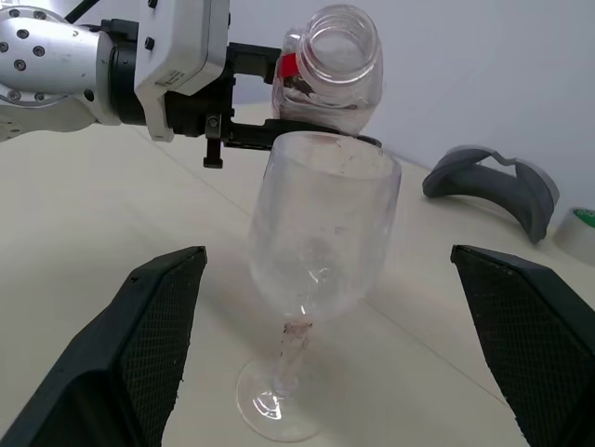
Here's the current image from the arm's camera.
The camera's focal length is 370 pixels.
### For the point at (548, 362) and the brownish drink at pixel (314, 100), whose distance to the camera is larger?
The brownish drink at pixel (314, 100)

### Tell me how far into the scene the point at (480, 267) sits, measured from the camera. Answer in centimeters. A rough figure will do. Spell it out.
Nine centimetres

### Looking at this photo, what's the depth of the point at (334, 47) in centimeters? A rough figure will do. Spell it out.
Seventeen centimetres

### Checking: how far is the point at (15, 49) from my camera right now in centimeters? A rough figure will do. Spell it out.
Eighteen centimetres

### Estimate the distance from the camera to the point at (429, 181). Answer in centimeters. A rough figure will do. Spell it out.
Fifty-seven centimetres

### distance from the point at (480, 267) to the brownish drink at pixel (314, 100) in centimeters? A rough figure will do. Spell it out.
Twelve centimetres

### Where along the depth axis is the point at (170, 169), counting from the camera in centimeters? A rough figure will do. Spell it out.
Fifty-two centimetres

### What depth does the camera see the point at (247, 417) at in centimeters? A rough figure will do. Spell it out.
Twenty-four centimetres

